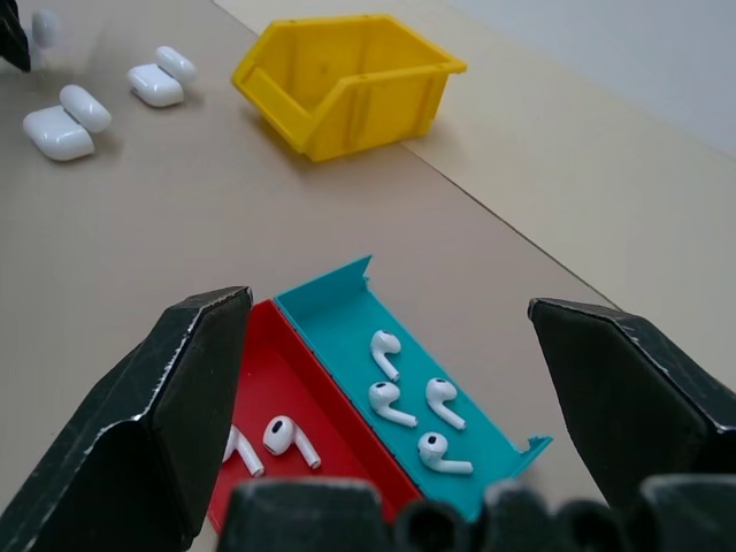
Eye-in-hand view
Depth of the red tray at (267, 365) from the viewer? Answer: The camera is 24.3 cm from the red tray at (267, 365).
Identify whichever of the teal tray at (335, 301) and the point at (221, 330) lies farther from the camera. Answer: My answer is the teal tray at (335, 301).
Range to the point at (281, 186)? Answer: The depth is 34.9 cm.
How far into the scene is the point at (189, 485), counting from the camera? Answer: Estimated at 6.5 cm.
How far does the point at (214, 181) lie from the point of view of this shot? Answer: Roughly 34.0 cm.
